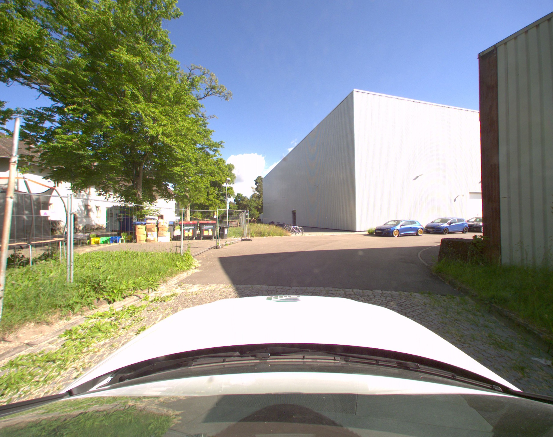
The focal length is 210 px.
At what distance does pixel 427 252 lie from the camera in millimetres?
9351

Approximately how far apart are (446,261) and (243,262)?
6093mm

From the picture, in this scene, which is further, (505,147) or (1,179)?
(1,179)

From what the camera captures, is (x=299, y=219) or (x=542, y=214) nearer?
(x=542, y=214)

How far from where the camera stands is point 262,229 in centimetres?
1804

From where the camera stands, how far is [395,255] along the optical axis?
27.1 ft

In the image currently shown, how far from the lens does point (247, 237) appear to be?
1424 centimetres

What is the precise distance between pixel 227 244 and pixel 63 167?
10990mm

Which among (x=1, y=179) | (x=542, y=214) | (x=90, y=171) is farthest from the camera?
(x=90, y=171)

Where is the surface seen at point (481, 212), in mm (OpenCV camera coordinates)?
(5226, -120, 5381)

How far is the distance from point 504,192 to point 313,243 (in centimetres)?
809

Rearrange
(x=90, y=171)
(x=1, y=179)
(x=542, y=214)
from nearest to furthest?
(x=542, y=214), (x=1, y=179), (x=90, y=171)

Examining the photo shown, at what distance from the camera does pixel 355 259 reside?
745 centimetres

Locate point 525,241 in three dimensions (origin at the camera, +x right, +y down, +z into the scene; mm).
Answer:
(5572, 550, 4703)

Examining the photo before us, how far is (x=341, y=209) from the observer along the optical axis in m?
23.6

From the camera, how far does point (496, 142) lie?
16.9ft

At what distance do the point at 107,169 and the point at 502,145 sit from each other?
20.8 meters

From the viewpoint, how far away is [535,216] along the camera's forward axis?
4.54m

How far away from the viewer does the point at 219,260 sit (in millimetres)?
7719

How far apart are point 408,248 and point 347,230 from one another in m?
12.2

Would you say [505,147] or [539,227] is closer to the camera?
[539,227]

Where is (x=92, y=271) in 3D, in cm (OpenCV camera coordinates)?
(-430, 123, 473)

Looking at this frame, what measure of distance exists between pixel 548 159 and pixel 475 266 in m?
2.63
